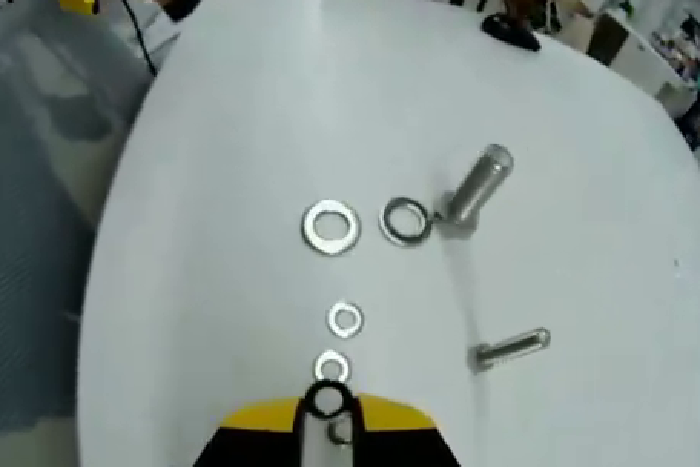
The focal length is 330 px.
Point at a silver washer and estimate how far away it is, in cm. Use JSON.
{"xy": [330, 248], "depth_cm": 18.9}
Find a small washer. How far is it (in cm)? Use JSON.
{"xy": [399, 203], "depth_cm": 20.6}
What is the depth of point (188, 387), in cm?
15.2
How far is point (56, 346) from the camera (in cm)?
15.9
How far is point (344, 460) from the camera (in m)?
0.141
